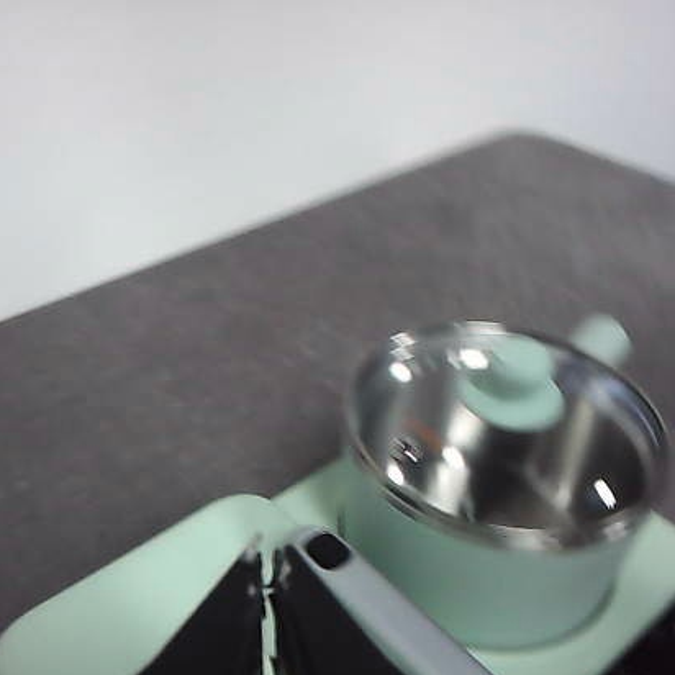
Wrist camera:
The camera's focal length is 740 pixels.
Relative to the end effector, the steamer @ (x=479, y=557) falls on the right.
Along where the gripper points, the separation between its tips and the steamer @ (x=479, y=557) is 6.9 inches.
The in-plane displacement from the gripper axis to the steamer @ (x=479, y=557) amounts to 3.7 inches to the right and 4.6 inches down.
